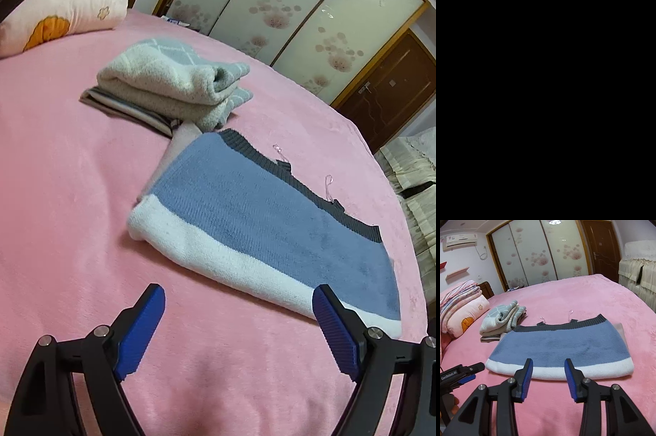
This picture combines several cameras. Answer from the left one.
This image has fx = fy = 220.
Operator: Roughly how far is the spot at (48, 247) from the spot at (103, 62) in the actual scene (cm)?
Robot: Between the spot at (48, 247) and the spot at (103, 62), the distance is 50.5 cm.
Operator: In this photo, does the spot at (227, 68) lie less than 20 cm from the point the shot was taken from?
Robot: no
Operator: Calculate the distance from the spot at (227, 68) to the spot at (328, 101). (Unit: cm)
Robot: The actual distance between the spot at (227, 68) and the spot at (328, 101) is close to 203.0 cm.
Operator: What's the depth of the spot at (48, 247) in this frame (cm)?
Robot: From the look of it, the spot at (48, 247) is 16.0 cm from the camera.
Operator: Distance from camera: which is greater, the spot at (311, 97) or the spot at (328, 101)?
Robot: Of the spot at (311, 97) and the spot at (328, 101), the one farther from the camera is the spot at (328, 101).
